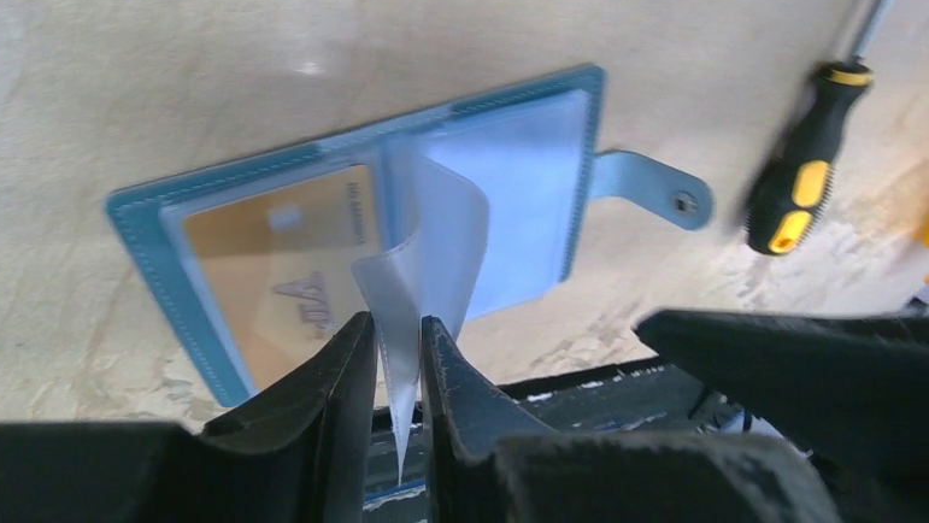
Q1. Sliding the gold card located at column 277, row 242 toward the screwdriver located at column 788, row 197? Push it right or left, as the camera sees it?
A1. right

Q2. To tow the gold card located at column 277, row 242 farther from the screwdriver located at column 788, row 197, which way should the robot drag it, left or right?
A2. left

Q3. If the true camera distance of the screwdriver located at column 788, row 197 were mistakenly recorded as the distance of the gold card located at column 277, row 242, would the recorded value for the gold card located at column 277, row 242 be too high or too low?
A3. too high

Q4. A rangefinder aimed at the screwdriver located at column 788, row 197 accidentally measured the gold card located at column 277, row 242 instead. Is the resulting reading for the screwdriver located at column 788, row 197 too low or too high?
A4. too low

